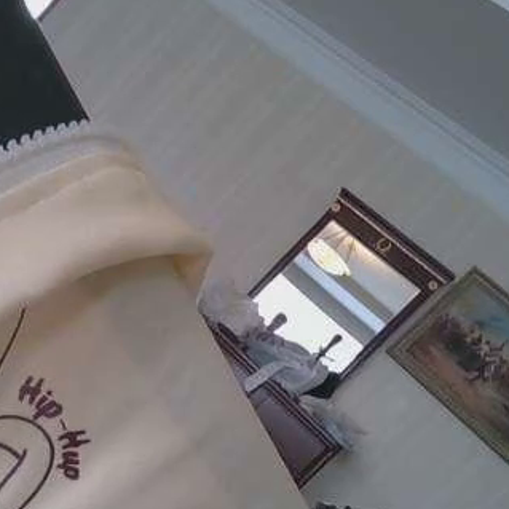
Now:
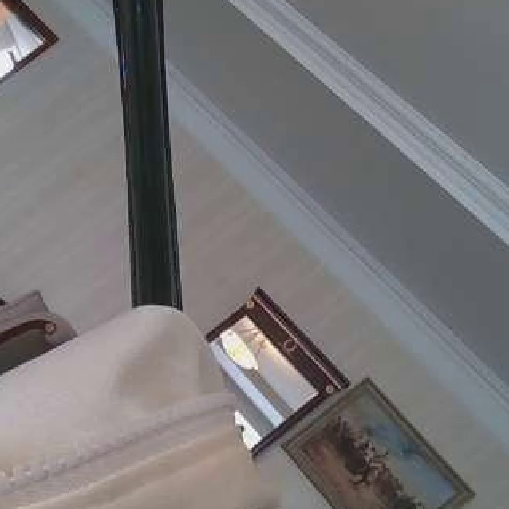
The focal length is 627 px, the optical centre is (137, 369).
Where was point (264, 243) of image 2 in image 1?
[343, 138]
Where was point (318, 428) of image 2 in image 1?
[424, 328]
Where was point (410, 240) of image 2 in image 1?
out of view
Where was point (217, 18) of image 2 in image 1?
out of view
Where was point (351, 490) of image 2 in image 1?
[468, 388]
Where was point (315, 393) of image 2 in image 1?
[417, 291]
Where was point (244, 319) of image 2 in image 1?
[331, 224]
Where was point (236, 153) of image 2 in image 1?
[302, 45]
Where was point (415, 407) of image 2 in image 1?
out of view
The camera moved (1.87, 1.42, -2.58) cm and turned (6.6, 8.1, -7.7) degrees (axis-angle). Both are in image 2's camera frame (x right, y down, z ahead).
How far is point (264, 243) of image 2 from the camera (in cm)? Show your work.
Same point in image 1: (343, 138)
Lens distortion: small
Without the rotation = (343, 138) rotated by (-6.6, -8.1, 7.7) degrees = (266, 245)
Shift in x = 266 - 264 = 2 px, too small to triangulate
Depth ≈ 375.6 cm
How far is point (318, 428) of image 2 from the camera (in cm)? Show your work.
Same point in image 1: (424, 328)
Lens distortion: small
Without the rotation = (424, 328) rotated by (-6.6, -8.1, 7.7) degrees = (321, 432)
Shift in y = 432 - 428 = 4 px, too small to triangulate
Depth ≈ 341.0 cm
